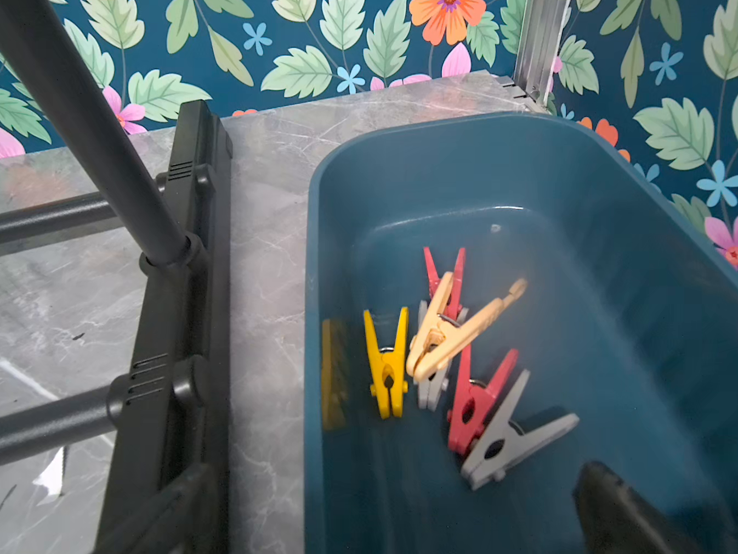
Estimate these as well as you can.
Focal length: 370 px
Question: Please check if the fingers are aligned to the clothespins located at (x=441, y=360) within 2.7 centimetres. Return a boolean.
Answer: False

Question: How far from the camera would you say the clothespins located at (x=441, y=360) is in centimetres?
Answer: 19.2 centimetres.

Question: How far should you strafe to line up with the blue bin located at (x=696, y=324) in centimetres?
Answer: 13.6 centimetres to the right.

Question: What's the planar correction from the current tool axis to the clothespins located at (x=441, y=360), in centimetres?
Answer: 2.8 centimetres to the right and 3.5 centimetres down.

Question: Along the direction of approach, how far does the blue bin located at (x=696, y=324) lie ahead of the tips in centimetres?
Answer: 7.5 centimetres.

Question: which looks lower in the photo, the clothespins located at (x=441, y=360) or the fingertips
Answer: The fingertips.

